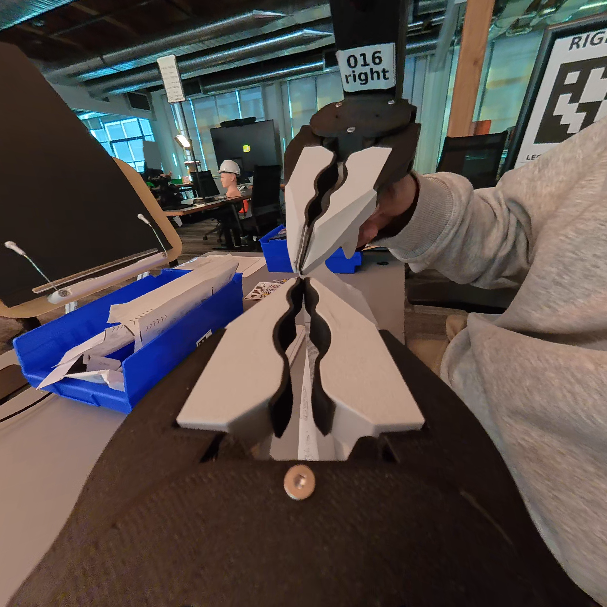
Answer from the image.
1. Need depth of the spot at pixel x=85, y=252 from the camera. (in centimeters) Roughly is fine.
Approximately 45 cm.
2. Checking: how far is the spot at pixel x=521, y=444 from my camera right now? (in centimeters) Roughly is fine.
Somewhere near 21 cm.
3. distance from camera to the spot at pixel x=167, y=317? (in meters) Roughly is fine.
It's about 0.37 m away.
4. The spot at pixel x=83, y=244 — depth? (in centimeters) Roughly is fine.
It's about 45 cm away.
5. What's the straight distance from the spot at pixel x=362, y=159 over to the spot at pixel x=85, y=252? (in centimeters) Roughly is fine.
That's roughly 50 cm.
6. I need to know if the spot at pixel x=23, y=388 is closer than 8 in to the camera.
no
